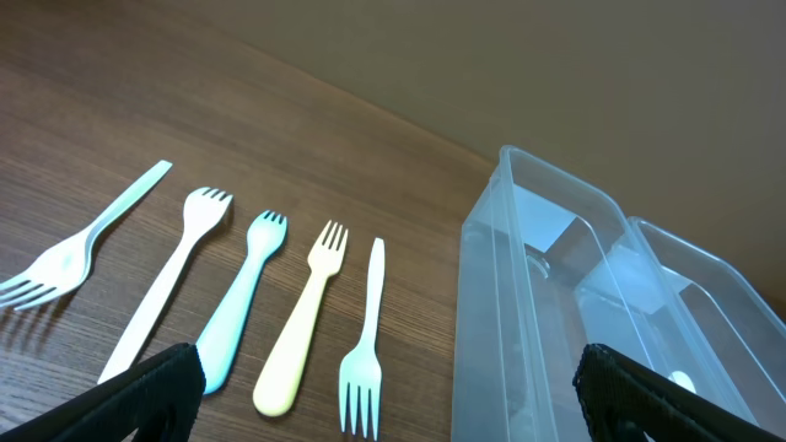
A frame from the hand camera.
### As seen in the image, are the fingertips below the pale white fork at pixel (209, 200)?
Yes.

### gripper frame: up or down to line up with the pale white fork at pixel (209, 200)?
Down.

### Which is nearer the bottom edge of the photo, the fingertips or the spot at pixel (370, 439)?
The spot at pixel (370, 439).

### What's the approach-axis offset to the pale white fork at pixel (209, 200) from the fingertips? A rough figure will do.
20 cm.

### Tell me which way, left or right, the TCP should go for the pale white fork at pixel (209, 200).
Left.

